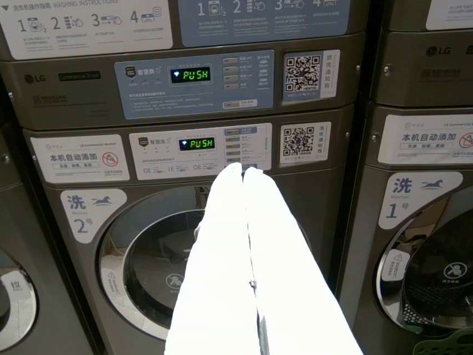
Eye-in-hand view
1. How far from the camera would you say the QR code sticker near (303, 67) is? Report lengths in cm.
The depth is 65.7 cm.
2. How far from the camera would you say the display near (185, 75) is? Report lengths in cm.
The depth is 65.2 cm.
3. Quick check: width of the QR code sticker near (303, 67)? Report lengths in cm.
I'd say 6.4 cm.
